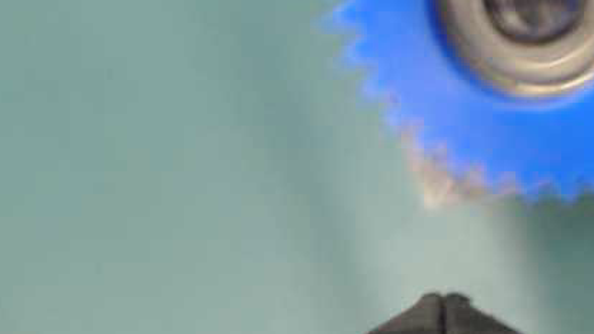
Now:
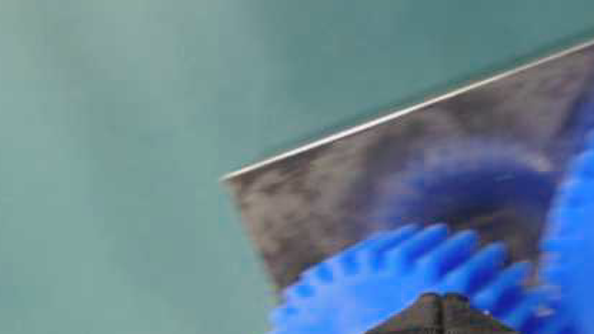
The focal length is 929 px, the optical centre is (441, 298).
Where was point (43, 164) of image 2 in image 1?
out of view
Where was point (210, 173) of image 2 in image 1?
out of view
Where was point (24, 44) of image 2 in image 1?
out of view
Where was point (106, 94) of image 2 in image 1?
out of view
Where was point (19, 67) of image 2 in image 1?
out of view
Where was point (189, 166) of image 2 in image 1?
out of view
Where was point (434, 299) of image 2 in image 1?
on the gripper
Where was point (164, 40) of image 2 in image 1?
out of view
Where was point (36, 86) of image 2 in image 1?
out of view
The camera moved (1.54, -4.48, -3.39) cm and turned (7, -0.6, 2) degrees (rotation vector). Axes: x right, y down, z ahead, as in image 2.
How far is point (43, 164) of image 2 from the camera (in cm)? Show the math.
Same point in image 1: out of view, so can't triangulate
Depth ≈ 24.3 cm
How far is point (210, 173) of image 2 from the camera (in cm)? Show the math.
Same point in image 1: out of view, so can't triangulate
Depth ≈ 23.6 cm
